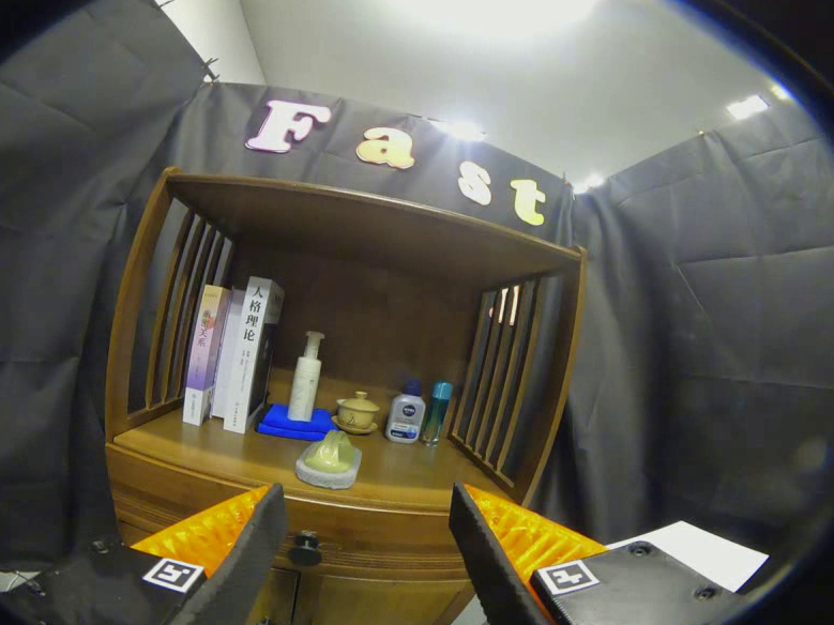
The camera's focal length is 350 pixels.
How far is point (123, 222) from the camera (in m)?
0.753
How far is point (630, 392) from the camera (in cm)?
87.0
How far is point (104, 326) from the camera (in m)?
0.748
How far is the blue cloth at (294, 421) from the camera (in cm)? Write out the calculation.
Actual span ≈ 11.8 cm
Opposite edges: (263, 418), (335, 427)
Apparent span = √((335 - 263)² + (427 - 418)²) = 73 px
Distance from the camera = focal length · actual span / apparent span = 350 · 11.8 / 73 = 56.6 cm
